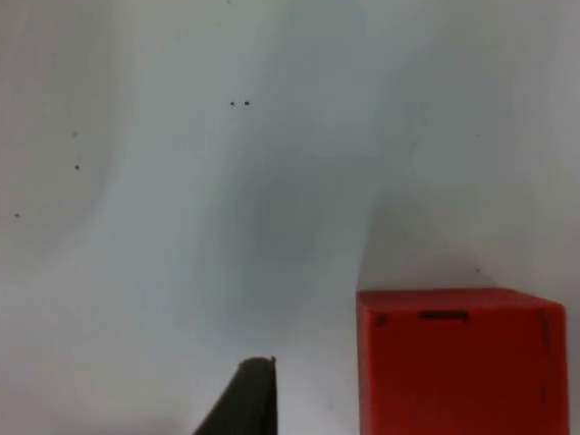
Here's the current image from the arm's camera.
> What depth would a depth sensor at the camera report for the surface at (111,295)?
Roughly 20.6 centimeters.
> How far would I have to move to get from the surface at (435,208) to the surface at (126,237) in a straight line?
Roughly 10.2 centimeters in a straight line.
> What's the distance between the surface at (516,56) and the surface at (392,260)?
7.7 centimeters
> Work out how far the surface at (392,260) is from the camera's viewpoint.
The surface at (392,260) sits about 20.2 centimeters away.
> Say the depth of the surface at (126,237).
Somewhere near 20.6 centimeters.
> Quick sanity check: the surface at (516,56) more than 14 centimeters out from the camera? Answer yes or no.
Yes
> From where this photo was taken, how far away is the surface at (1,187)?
The camera is 20.9 centimeters from the surface at (1,187).
